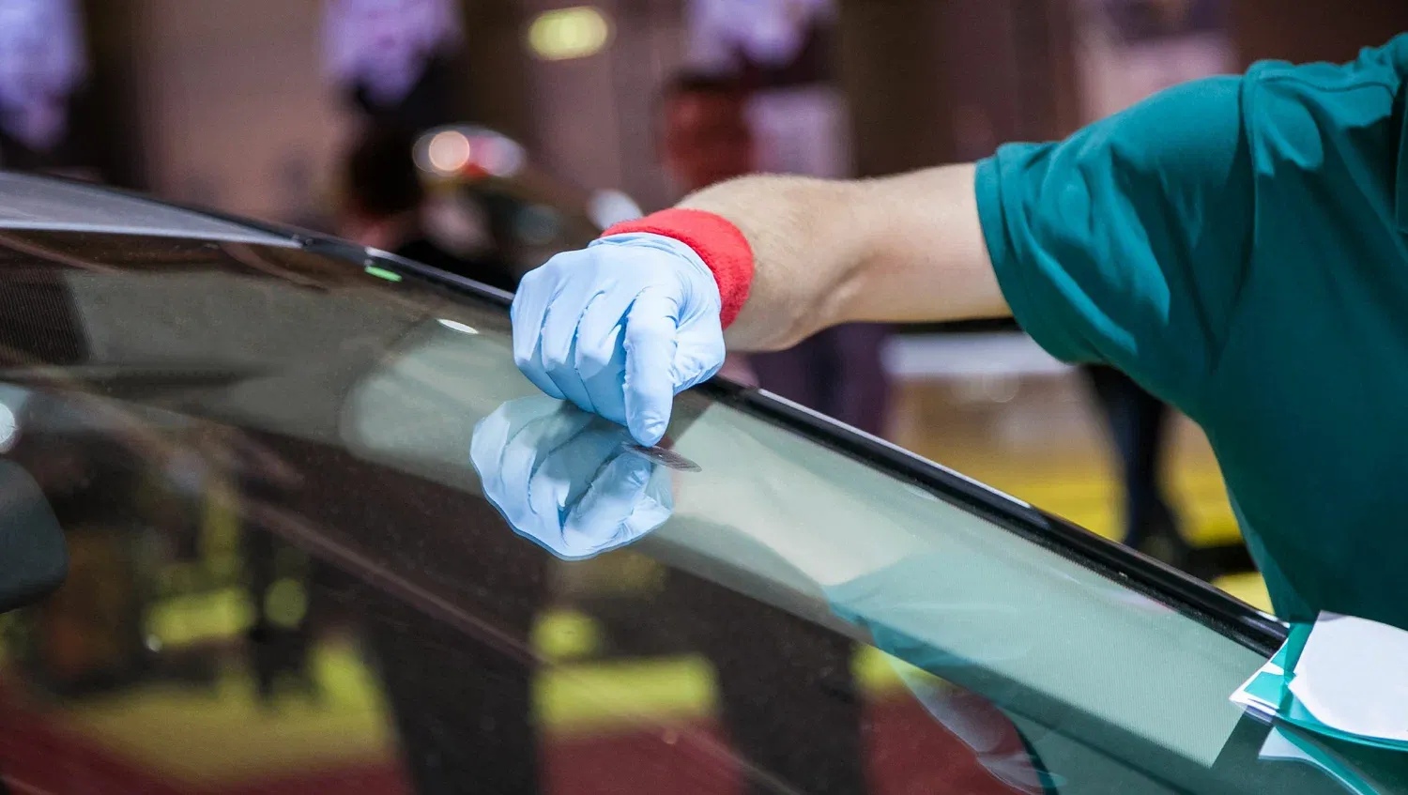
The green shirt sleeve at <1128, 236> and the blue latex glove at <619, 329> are 32.9 centimeters apart.
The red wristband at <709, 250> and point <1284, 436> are 34.0 centimeters apart.
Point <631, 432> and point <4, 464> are 29.0 centimeters apart.
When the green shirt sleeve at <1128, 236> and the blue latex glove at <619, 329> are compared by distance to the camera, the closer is the blue latex glove.
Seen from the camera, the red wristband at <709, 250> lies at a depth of 99.3 centimeters.
